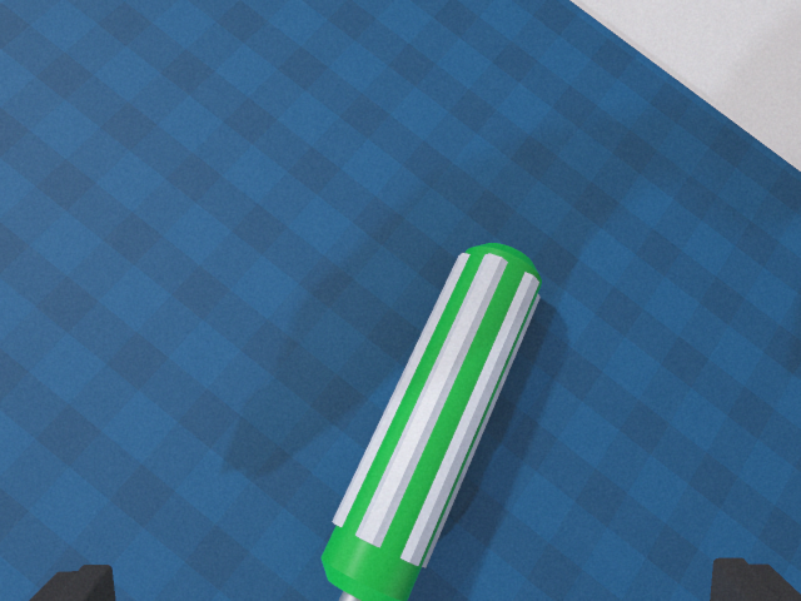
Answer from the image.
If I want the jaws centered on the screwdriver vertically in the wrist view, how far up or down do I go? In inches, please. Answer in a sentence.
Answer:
The up/down offset of the screwdriver from the tool axis, in the gripper frame, is 0.8 in up.
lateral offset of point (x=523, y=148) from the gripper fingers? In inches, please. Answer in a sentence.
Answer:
The horizontal offset in the image from the tool tip to point (x=523, y=148) is 1.2 in to the right.
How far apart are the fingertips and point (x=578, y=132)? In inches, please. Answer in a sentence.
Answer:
Point (x=578, y=132) sits 4.9 in from the gripper's fingertips.
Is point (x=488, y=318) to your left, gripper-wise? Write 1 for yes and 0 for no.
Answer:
0
